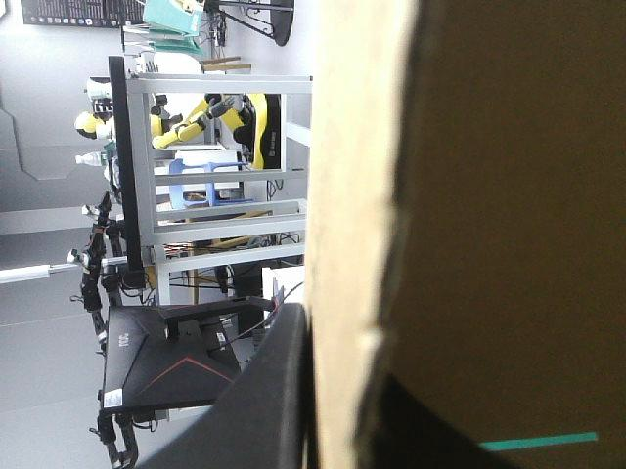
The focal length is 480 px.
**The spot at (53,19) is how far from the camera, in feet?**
Approx. 15.4 feet

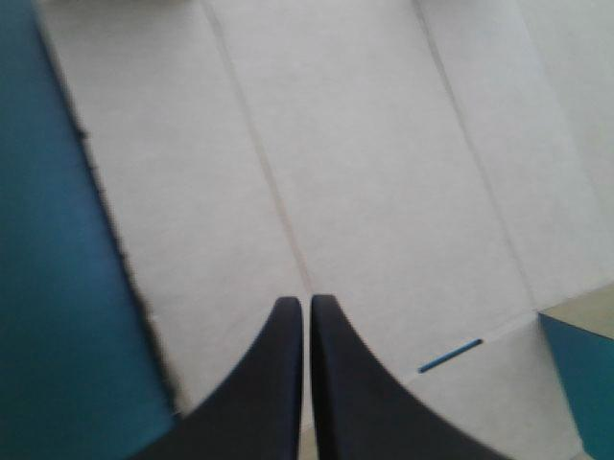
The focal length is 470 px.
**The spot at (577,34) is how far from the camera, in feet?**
Approx. 1.5 feet

